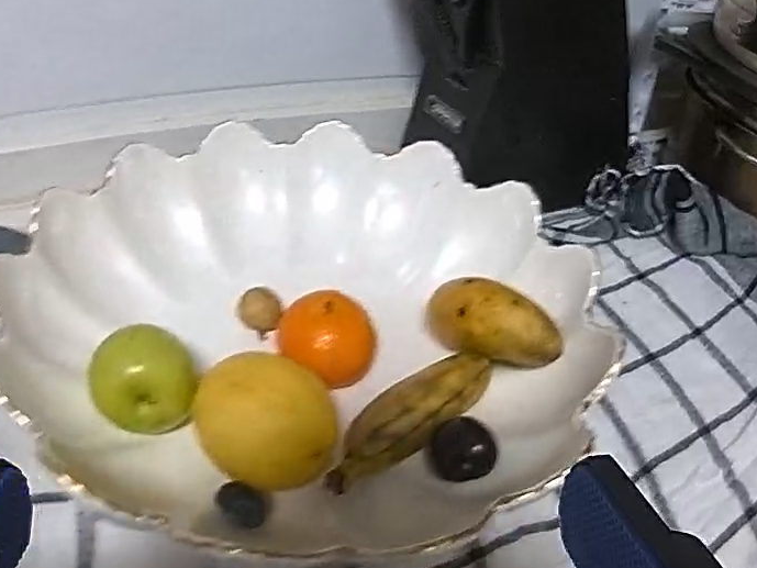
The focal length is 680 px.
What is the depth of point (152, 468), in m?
0.278
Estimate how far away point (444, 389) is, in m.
0.290
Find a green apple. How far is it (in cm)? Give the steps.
Location: (138, 378)
Edges: (128, 431), (156, 328)
Size in the image = √((156 - 128)² + (431 - 328)²) = 107 px
Real size ≈ 4.6 cm
Depth = focal length × real size / size in the image = 680 × 4.6 / 107 = 29.2 cm
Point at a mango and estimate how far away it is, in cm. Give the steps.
Location: (493, 323)
Edges: (485, 360), (506, 285)
Size in the image = √((506 - 485)² + (360 - 285)²) = 78 px
Real size ≈ 3.6 cm
Depth = focal length × real size / size in the image = 680 × 3.6 / 78 = 31.4 cm
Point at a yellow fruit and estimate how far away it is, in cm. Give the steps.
Location: (265, 420)
Edges: (249, 353), (281, 491)
Size in the image = √((281 - 249)² + (491 - 353)²) = 142 px
Real size ≈ 5.6 cm
Depth = focal length × real size / size in the image = 680 × 5.6 / 142 = 26.8 cm
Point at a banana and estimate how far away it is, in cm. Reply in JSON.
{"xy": [411, 420], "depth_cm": 27.6}
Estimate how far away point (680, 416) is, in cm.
32.1
